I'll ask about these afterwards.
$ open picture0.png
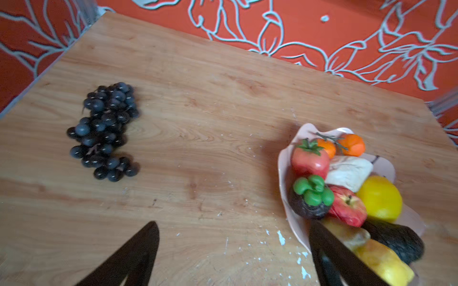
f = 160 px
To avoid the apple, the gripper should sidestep left.
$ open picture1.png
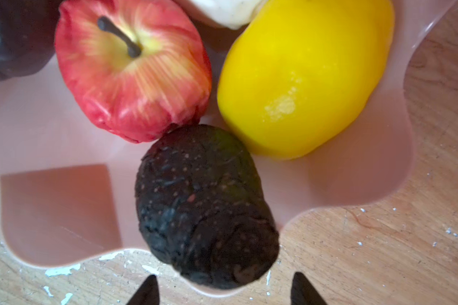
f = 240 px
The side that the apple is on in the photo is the left.
